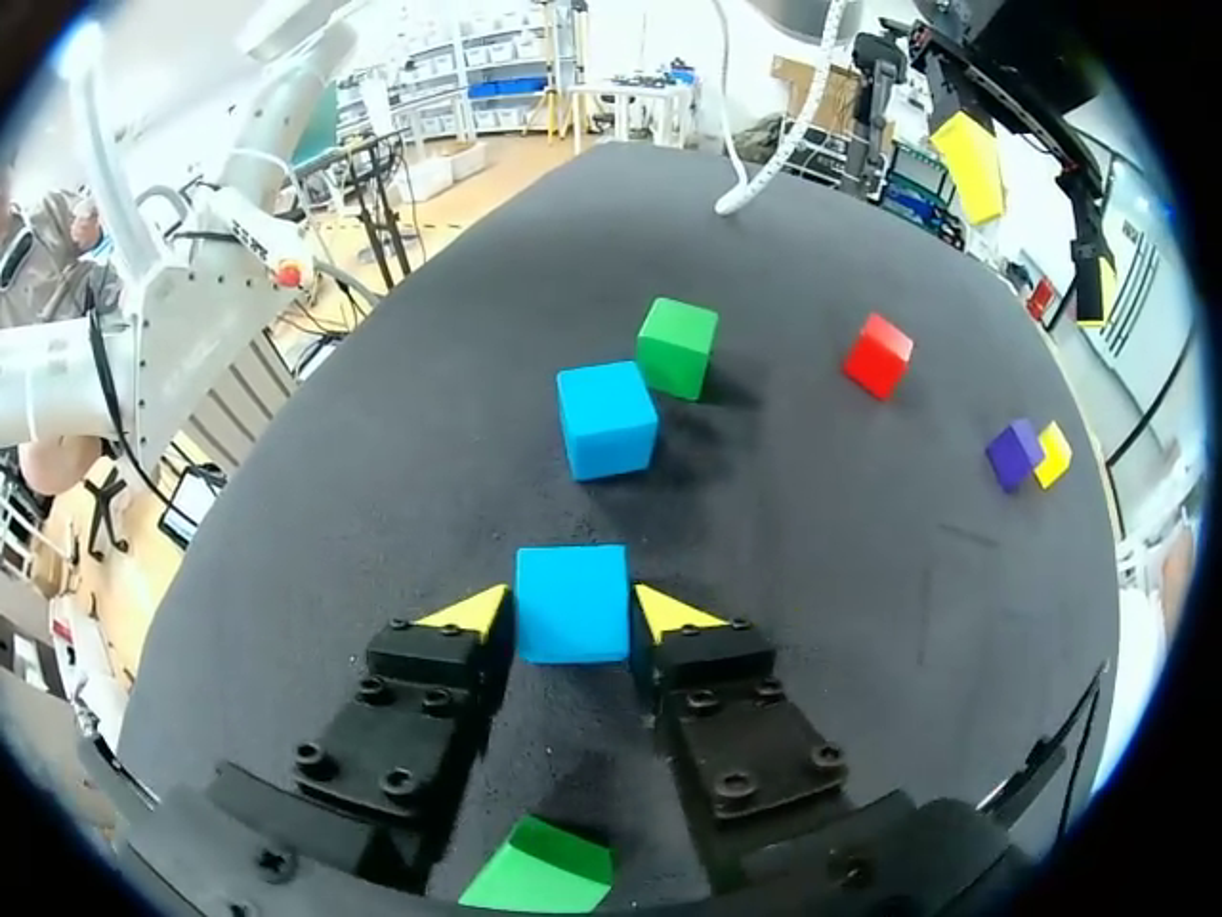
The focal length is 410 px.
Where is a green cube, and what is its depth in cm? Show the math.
Pixel: (676, 335)
Endpoints: (639, 338), (709, 357)
Size in pixels = √((709 − 639)² + (357 − 338)²) = 73 px
Physical size ≈ 2.9 cm
Distance from the camera = focal length × physical size / size in pixels = 410 × 2.9 / 73 = 16.3 cm
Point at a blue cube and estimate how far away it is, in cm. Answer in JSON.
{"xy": [608, 415], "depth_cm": 13.4}
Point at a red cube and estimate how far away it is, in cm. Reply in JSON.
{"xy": [875, 363], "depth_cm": 16.7}
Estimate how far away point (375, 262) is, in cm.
180.1
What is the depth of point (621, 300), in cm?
22.0
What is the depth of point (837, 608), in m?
0.119
